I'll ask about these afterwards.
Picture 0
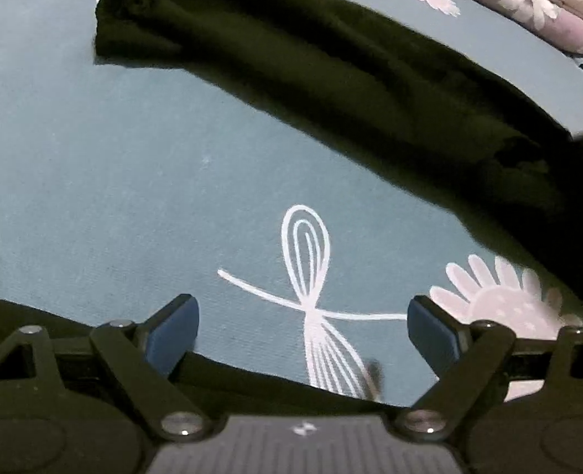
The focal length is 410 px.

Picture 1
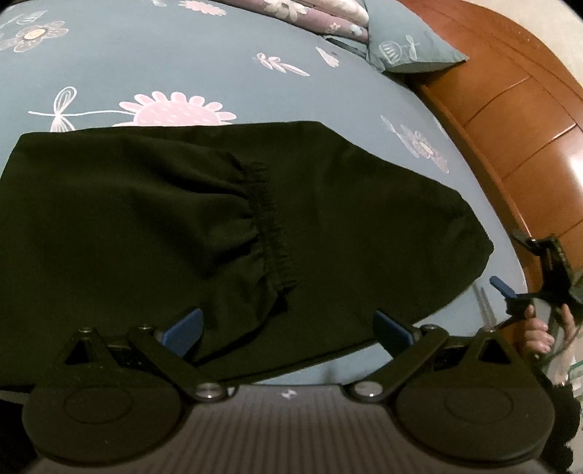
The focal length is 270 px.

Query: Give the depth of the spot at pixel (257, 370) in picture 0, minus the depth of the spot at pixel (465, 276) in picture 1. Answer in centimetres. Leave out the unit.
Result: -17.8
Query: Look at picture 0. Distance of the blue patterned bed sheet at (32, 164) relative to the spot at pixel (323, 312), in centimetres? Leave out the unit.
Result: 17.0
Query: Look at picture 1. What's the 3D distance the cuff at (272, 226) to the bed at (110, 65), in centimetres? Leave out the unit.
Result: 34.2
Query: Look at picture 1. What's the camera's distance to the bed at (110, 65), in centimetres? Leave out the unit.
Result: 25.6
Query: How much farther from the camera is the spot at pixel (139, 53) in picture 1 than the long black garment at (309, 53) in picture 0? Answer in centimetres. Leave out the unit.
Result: 4.7
